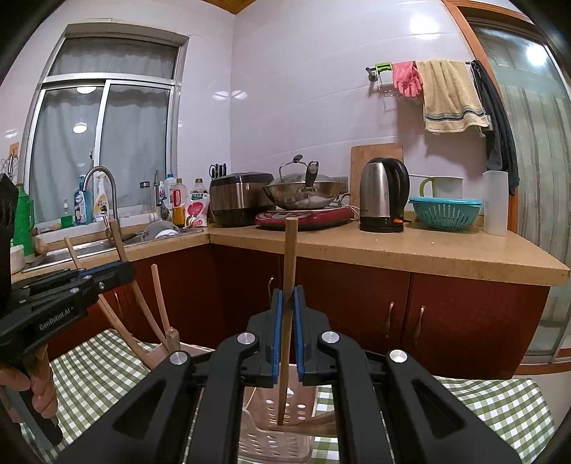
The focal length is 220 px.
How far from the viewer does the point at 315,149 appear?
1094 millimetres

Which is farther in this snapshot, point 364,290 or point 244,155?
point 244,155

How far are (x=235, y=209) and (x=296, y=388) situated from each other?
2.649ft

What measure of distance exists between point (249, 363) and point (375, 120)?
3.585 ft

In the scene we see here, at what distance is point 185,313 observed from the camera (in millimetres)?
750

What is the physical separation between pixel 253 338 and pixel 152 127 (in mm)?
1676

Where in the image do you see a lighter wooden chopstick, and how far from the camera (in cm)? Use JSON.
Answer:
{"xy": [290, 257], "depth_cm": 11.3}

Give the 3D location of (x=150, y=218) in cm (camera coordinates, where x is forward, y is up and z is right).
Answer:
(103.7, 12.6, -75.4)

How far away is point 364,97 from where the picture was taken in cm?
85.9

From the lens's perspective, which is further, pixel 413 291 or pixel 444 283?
pixel 413 291

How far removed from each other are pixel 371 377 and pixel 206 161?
1.565 meters

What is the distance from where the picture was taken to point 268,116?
124.3 cm

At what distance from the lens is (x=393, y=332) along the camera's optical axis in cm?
44.2

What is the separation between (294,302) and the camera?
0.354ft

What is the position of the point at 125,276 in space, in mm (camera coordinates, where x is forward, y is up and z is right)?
(143, -28, -133)

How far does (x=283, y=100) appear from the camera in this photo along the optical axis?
45.23 inches

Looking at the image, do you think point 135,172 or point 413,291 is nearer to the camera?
point 413,291

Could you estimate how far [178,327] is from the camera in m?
0.726
